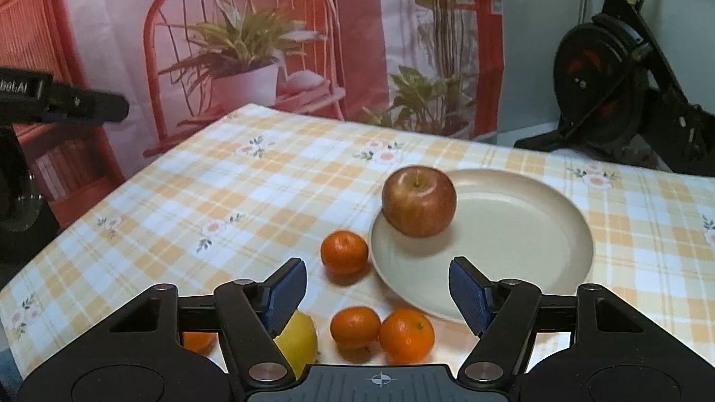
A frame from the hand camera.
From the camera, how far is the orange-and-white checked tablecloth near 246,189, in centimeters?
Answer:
43.6 cm
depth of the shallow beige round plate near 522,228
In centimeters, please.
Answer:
32.8 cm
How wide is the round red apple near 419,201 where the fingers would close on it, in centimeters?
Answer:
6.5 cm
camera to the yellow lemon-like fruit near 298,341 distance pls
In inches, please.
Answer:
8.3 in
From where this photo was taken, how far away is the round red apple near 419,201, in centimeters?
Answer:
30.2 cm
